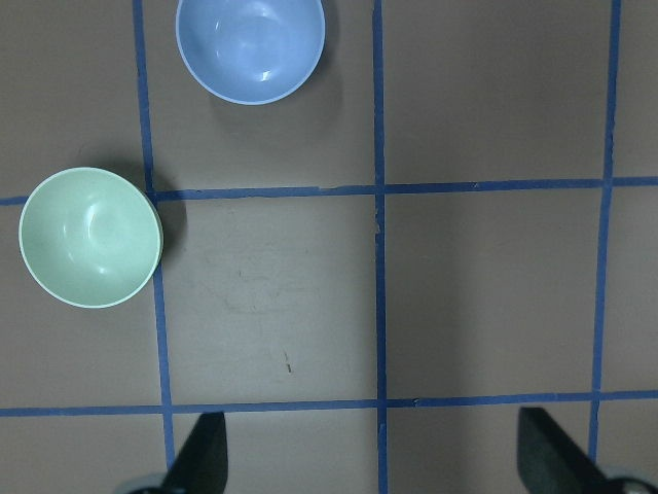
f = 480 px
The blue bowl at column 250, row 50 is positioned to the gripper's left.
The green bowl at column 89, row 231 is positioned to the gripper's left.
The along-axis distance from the fingertips to the blue bowl at column 250, row 50 works out to 0.34 metres.
To line the gripper up with the blue bowl at column 250, row 50 in its own frame, it must move 0.22 metres up.
From the hand camera's perspective, the green bowl at column 89, row 231 is offset from the gripper centerline by 0.04 metres up.
